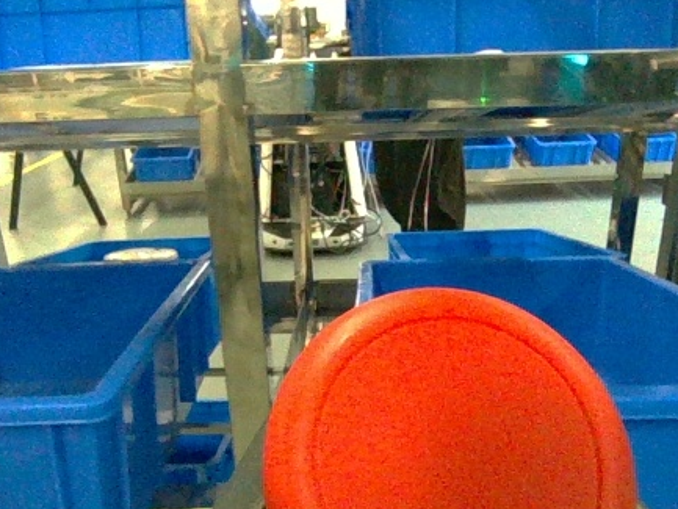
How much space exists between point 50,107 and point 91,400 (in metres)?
0.23

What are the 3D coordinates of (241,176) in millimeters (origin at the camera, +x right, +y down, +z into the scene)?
(-80, -64, 524)

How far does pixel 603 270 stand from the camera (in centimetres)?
87.2

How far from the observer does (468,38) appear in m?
0.88

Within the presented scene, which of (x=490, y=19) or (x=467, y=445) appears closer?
(x=467, y=445)

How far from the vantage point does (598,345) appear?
34.63 inches

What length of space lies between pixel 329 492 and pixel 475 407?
17 mm

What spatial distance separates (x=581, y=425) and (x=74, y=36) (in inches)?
39.63

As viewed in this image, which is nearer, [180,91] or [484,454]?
[484,454]

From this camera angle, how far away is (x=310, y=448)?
6.4 cm

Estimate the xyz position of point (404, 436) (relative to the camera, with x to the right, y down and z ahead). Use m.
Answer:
(0.007, 0.018, 0.063)

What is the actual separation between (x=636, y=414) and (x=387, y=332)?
40.9 centimetres

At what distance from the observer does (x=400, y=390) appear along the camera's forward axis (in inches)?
2.54

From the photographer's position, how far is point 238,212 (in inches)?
20.79

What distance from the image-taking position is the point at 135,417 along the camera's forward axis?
1.711ft

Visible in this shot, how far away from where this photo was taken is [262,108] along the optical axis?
50.8cm

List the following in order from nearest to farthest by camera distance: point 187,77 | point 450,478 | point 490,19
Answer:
point 450,478 → point 187,77 → point 490,19

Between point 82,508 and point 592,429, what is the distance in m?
0.47

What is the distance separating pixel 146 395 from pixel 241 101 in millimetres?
269

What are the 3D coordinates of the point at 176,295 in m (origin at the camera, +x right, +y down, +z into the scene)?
(-0.183, 0.046, 0.715)

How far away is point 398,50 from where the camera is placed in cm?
88.6

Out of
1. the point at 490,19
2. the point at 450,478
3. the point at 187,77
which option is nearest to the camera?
the point at 450,478

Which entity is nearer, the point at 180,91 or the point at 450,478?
the point at 450,478
